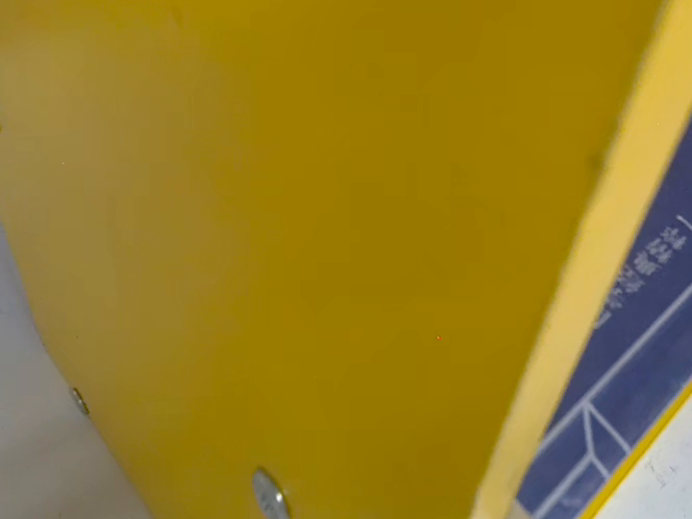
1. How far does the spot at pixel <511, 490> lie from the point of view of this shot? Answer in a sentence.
Relative to the camera, the spot at pixel <511, 490> sits at a depth of 8.5 centimeters.
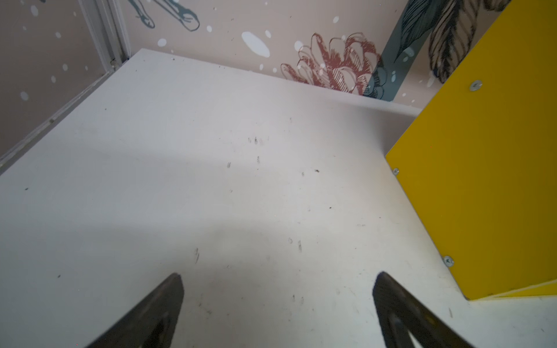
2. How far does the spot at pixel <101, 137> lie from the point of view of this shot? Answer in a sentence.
Relative to the camera, the spot at pixel <101, 137> sits at a depth of 23.3 centimeters.
